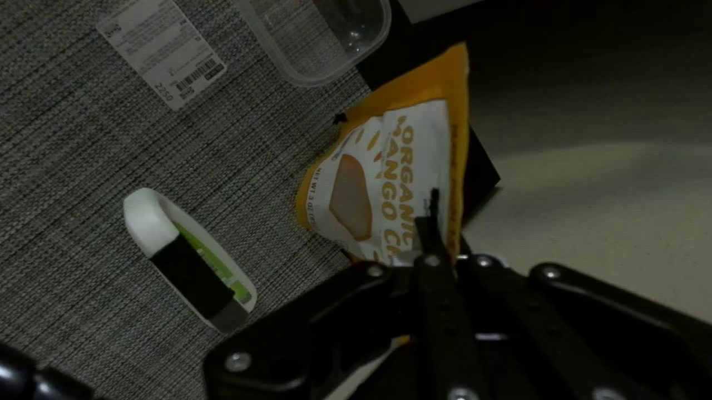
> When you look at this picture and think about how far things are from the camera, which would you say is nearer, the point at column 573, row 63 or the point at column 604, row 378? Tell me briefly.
The point at column 604, row 378, it seems.
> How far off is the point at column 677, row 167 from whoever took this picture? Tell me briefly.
30.0 cm, roughly.
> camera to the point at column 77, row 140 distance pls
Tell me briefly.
The depth is 23.9 cm.
